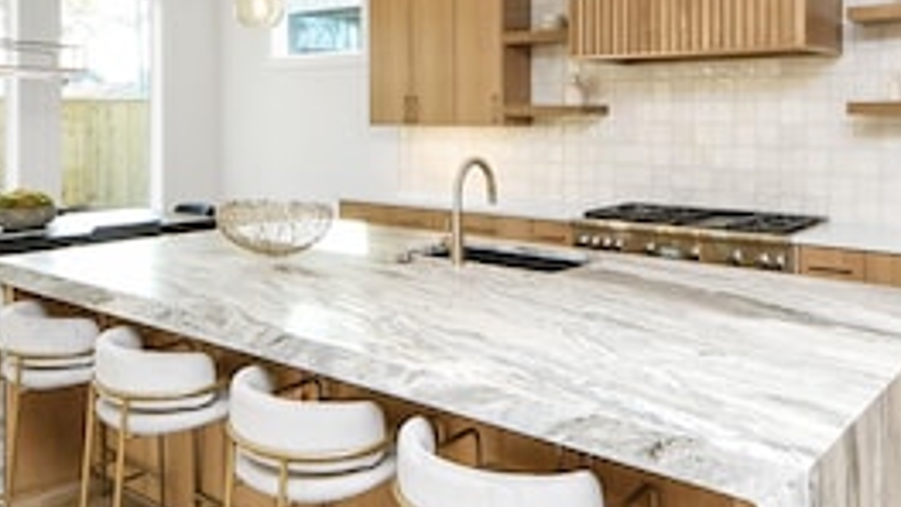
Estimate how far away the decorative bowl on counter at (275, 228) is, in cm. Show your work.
Edges: (215, 225), (330, 228)
Real span ≈ 35.5 cm
Span in the image = sqrt((330 - 215)^2 + (228 - 225)^2) = 115 px
Focal length ≈ 860 px
Distance from the camera = focal length * real span / span in the image = 860 * 35.5 / 115 = 265.5 cm
